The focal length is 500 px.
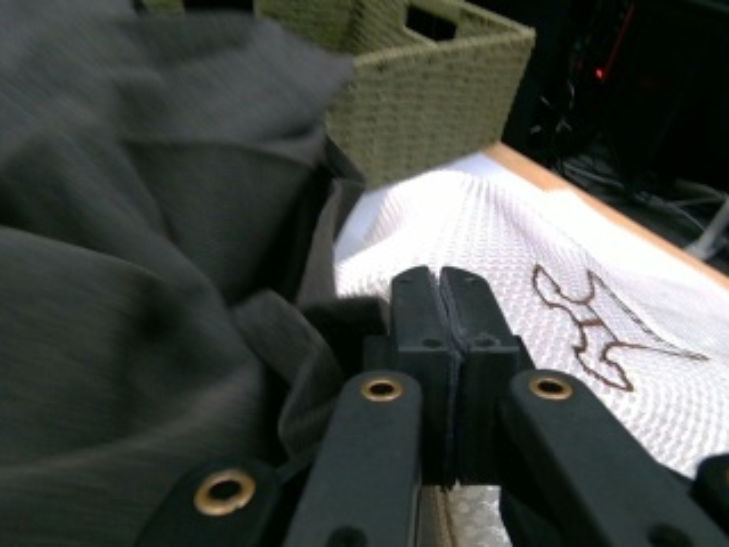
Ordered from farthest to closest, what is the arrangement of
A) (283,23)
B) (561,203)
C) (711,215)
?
(711,215) → (283,23) → (561,203)

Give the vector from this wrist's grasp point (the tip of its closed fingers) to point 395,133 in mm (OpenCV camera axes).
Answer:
(10, -122, 294)

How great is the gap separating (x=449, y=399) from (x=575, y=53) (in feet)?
6.46

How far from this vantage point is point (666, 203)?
65.61 inches

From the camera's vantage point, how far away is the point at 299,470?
6.4cm

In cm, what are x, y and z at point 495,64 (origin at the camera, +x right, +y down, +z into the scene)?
(11.7, -18.6, 43.4)

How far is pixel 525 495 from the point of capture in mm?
69

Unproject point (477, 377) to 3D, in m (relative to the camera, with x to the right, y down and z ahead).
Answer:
(0.018, 0.016, 0.078)

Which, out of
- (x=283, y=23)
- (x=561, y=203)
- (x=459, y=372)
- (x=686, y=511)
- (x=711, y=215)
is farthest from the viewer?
(x=711, y=215)

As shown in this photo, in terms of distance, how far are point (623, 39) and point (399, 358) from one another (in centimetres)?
188.6

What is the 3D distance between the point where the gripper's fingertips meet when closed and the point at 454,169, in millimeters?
390

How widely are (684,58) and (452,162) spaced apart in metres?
1.28

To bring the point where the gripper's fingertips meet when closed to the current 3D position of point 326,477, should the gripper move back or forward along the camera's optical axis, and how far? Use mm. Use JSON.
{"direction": "back", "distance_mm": 57}

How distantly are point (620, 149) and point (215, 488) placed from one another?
186.8cm

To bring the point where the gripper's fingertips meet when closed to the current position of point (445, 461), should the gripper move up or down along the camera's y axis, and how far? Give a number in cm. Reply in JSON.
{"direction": "down", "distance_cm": 2.5}

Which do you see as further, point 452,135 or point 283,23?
point 283,23

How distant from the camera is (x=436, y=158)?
461mm

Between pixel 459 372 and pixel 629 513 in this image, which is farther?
pixel 459 372

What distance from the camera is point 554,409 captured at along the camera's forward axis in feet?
0.21

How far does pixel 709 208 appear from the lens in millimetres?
1628

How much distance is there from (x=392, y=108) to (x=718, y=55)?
1459mm

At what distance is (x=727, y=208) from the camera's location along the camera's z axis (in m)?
1.44

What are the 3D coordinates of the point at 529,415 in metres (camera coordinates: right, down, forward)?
(0.022, 0.019, 0.064)

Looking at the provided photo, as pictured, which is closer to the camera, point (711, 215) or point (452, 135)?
point (452, 135)

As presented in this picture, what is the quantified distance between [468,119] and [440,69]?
0.248 feet

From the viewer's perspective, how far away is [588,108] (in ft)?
5.78

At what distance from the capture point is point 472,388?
7.8cm
